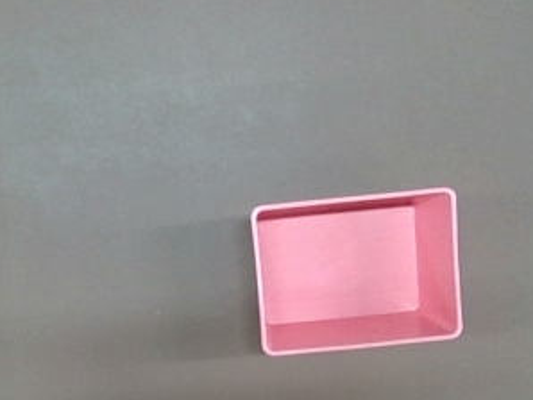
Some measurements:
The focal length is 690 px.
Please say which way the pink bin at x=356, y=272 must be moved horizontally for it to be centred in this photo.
left
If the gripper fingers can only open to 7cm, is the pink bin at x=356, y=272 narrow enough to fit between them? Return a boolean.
false
